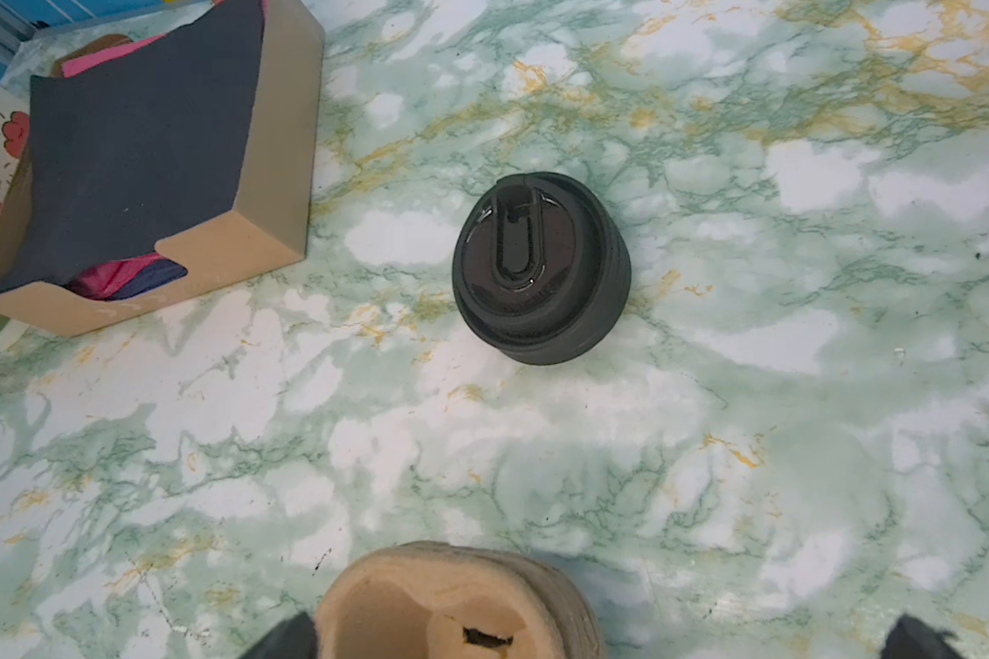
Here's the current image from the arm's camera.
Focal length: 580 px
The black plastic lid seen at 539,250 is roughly 0.09 m across.
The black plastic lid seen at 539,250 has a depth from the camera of 0.28 m.
